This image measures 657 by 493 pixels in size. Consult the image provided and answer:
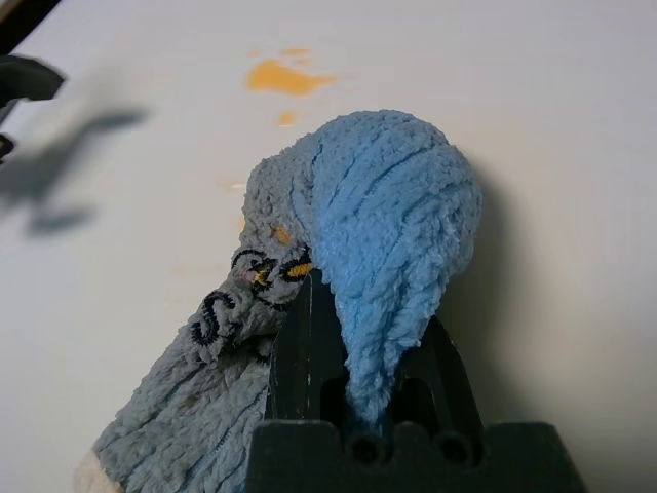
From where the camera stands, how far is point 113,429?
98mm

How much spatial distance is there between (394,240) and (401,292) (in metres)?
0.01

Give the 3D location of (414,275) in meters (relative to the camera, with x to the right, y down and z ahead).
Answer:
(0.019, 0.006, 0.086)

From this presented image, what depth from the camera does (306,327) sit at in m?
0.09

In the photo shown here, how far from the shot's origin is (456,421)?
2.75 inches

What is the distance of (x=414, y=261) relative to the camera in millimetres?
86

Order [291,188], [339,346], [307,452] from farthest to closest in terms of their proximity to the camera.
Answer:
[291,188], [339,346], [307,452]

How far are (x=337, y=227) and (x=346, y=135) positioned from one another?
3.0cm

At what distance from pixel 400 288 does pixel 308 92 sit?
14.5cm

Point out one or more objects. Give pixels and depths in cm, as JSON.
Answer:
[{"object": "cloth", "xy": [380, 206], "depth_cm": 9.2}]

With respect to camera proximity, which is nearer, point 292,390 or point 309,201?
point 292,390

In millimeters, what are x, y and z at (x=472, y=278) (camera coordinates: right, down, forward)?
(46, 10, 125)

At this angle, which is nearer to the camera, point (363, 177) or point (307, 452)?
point (307, 452)

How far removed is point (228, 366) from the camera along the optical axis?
0.348 ft

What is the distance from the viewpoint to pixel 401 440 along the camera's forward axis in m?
0.06

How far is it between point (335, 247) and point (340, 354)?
0.081ft

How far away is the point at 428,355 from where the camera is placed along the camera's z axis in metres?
0.08

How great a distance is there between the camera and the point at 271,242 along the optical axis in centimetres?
11.5
